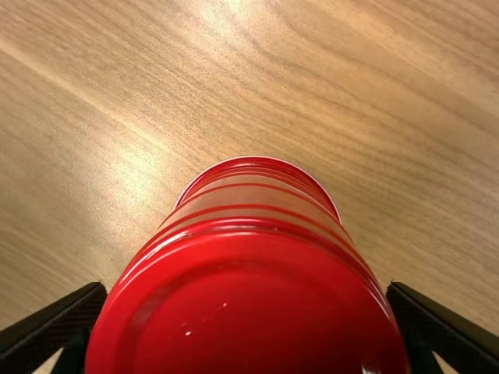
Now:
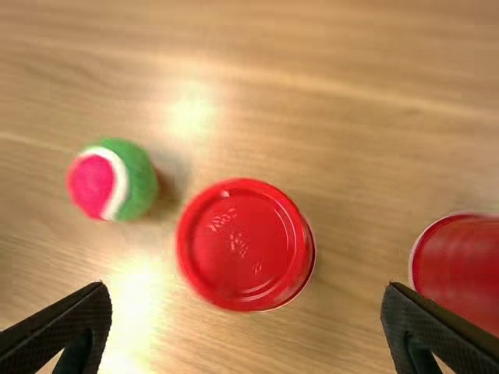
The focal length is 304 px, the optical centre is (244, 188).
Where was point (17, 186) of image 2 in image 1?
[66, 178]
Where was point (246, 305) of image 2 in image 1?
moved
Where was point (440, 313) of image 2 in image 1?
on the gripper
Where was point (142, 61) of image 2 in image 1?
[330, 14]
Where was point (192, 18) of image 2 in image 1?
out of view
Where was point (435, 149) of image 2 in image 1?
out of view
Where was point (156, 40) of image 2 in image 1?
out of view
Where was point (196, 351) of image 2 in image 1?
out of view
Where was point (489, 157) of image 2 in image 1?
out of view
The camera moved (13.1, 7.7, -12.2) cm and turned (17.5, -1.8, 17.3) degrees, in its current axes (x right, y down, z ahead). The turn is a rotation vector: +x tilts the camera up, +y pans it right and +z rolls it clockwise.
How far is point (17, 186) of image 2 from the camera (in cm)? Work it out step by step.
In image 1: (66, 178)
Lens distortion: small
With the camera's turn undone = (66, 178) rotated by (-17.5, 1.8, -17.3) degrees = (87, 327)
Shift in y = 327 - 186 = 141 px
Pixels from centre = 327 - 188 = 139 px
Depth = (focal length * move down - pixels from centre * move ahead) / shift = (304 * 7.7 - 139 * (-12.2)) / 141 = (2340.8 - (-1695.8)) / 141 = 4036.6 / 141 = 28.6 cm
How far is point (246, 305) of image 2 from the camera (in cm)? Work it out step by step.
In image 1: it moved, so can't triangulate
Depth by eye: about 13.3 cm
